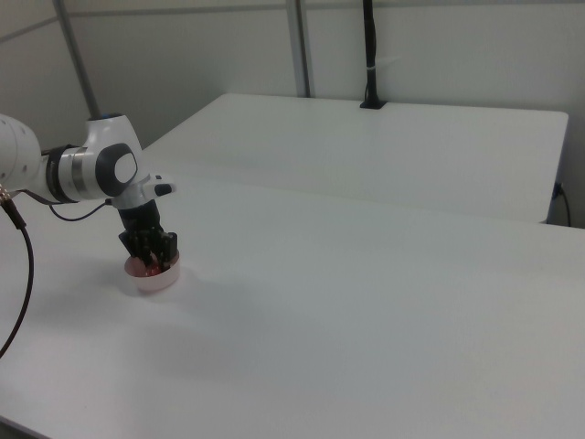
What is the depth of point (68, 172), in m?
0.963
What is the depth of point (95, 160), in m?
0.955
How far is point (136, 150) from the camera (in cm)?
106.3
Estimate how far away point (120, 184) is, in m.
0.987
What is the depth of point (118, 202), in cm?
108.3
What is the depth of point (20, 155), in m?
0.745
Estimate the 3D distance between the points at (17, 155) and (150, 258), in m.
0.499
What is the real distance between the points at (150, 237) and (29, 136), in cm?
41.1
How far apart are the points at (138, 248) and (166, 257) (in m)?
0.068
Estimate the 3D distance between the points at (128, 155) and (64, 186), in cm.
12.2
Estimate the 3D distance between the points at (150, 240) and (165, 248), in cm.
3.8
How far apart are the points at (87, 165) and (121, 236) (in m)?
0.262
